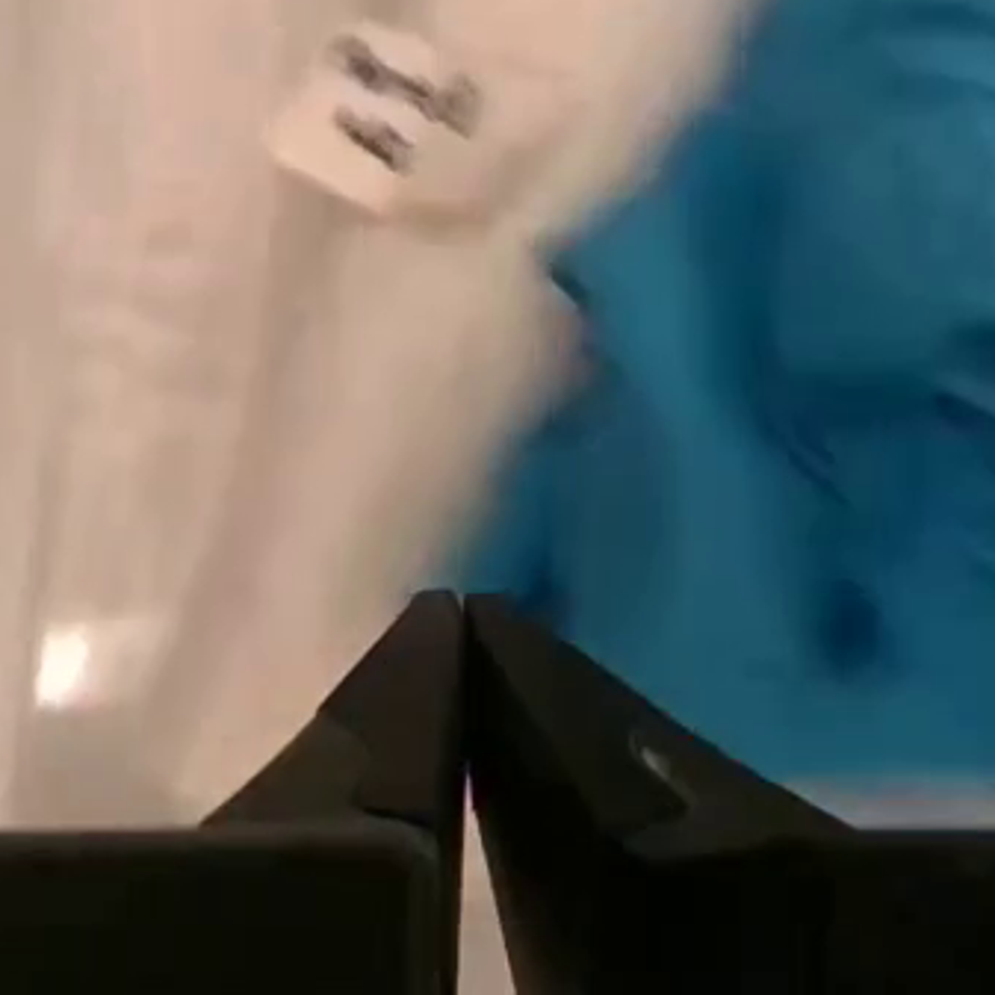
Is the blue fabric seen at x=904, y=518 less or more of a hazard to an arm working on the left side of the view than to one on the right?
less
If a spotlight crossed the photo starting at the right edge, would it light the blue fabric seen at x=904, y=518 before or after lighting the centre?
before
